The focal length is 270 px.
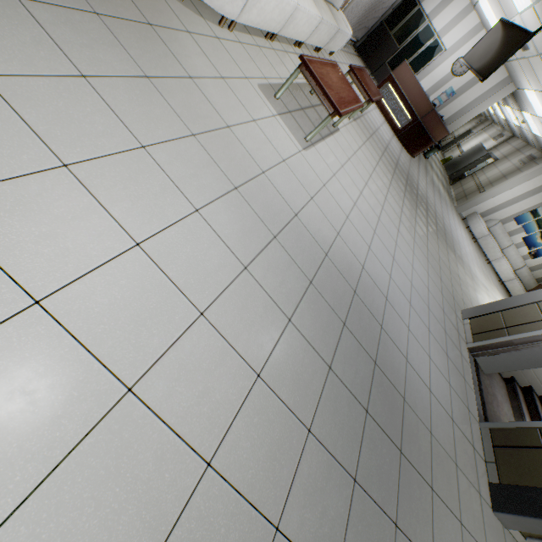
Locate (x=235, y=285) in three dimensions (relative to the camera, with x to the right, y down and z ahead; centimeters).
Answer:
(-23, 10, 177)

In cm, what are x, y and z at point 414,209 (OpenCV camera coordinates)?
(335, -143, 633)

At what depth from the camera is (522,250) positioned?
1181 cm

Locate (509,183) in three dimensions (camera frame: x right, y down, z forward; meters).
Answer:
(9.49, -3.49, 10.79)

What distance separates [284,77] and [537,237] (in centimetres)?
1329

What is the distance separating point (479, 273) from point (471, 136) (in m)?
15.9

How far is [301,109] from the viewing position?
391 centimetres

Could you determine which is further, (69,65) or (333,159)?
(333,159)

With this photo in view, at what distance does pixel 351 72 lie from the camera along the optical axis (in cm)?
512

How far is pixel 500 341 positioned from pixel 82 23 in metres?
6.26

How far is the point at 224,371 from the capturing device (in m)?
1.47

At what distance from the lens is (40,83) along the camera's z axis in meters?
1.42

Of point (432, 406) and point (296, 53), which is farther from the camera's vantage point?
point (296, 53)

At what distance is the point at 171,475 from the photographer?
1.12 meters

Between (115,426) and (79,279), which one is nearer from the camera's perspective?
(115,426)

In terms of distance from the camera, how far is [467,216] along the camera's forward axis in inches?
467

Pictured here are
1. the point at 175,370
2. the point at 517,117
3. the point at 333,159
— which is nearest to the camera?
the point at 175,370

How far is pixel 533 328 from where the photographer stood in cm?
425

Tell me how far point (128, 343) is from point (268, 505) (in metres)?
1.05

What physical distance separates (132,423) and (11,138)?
1.37m

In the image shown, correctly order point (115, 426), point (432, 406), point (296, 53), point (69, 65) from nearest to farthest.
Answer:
point (115, 426) → point (69, 65) → point (432, 406) → point (296, 53)

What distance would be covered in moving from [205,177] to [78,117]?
30.6 inches

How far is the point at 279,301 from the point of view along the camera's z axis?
1990mm
